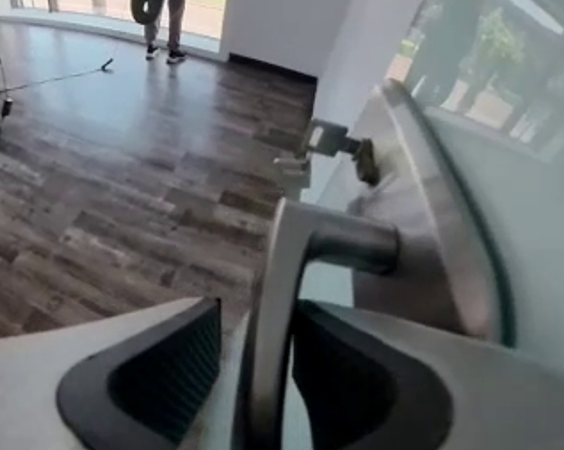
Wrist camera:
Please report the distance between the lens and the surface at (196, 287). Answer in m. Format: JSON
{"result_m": 1.12}
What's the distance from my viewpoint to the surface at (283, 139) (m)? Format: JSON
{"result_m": 1.82}
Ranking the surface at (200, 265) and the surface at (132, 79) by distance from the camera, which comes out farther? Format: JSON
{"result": "surface at (132, 79)"}
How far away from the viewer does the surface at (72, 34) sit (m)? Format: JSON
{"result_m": 2.00}
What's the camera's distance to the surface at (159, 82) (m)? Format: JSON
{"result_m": 1.85}
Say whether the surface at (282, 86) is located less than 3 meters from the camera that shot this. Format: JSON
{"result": true}
